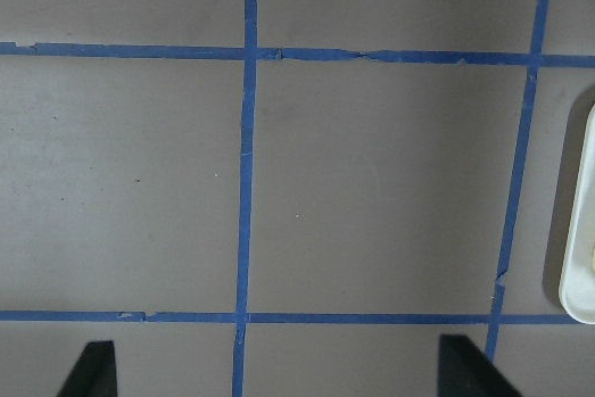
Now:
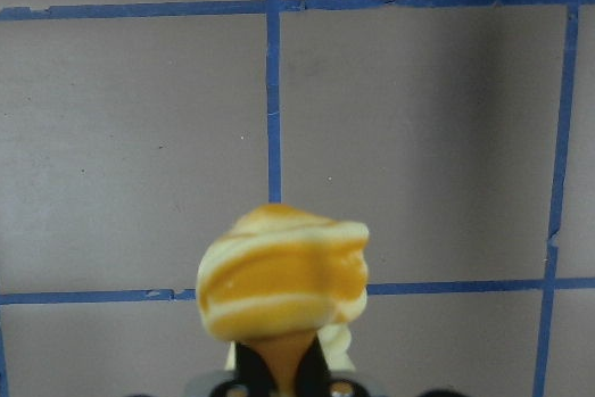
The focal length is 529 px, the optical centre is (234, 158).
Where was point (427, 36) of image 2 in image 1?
[394, 89]
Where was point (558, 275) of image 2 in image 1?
[503, 312]
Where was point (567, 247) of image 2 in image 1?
[513, 286]
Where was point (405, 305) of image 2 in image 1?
[361, 333]
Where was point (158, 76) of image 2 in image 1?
[138, 114]
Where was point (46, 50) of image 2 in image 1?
[30, 84]
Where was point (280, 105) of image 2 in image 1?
[253, 146]
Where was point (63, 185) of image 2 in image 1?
[42, 212]
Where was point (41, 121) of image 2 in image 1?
[23, 151]
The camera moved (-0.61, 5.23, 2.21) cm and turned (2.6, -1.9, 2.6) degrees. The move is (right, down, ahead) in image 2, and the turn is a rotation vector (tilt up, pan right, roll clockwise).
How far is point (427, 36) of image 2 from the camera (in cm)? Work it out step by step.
In image 1: (394, 89)
Lens distortion: small
With the camera's turn undone = (394, 89) rotated by (-2.6, 1.9, -2.6) degrees = (410, 105)
Parallax in y = 105 − 36 = 69 px
Pixels from centre = 105 − 158 = -53 px
Depth = (focal length × move down − pixels from centre × move ahead) / parallax = (529 × 5.23 − (-53) × 2.21) / 69 = (2766.67 − (-117.13)) / 69 = 2883.8 / 69 = 41.8 cm
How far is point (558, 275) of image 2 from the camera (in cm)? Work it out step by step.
In image 1: (503, 312)
Lens distortion: small
With the camera's turn undone = (503, 312) rotated by (-2.6, 1.9, -2.6) degrees = (537, 328)
Parallax in y = 328 − 275 = 53 px
Pixels from centre = 328 − 158 = 170 px
Depth = (focal length × move down − pixels from centre × move ahead) / parallax = (529 × 5.23 − 170 × 2.21) / 53 = (2766.67 − 375.7) / 53 = 2390.97 / 53 = 45.1 cm
